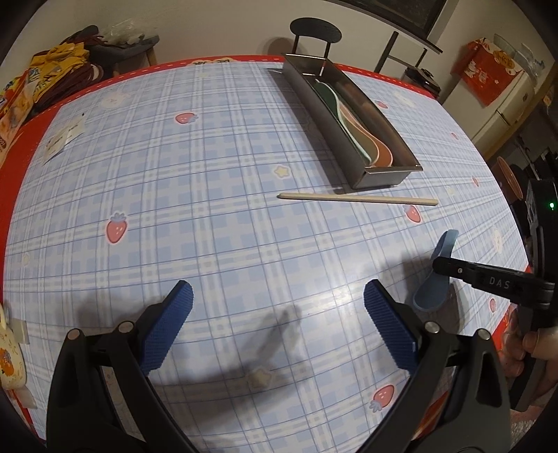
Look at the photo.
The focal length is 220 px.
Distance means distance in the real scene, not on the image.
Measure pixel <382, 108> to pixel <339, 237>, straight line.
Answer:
310 millimeters
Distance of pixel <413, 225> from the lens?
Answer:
221 millimeters
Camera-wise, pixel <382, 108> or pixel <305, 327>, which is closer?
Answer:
Pixel <305, 327>
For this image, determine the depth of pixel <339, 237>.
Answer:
196 millimeters
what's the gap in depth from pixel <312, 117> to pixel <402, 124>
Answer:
59 millimeters
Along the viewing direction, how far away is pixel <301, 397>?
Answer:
128 millimeters
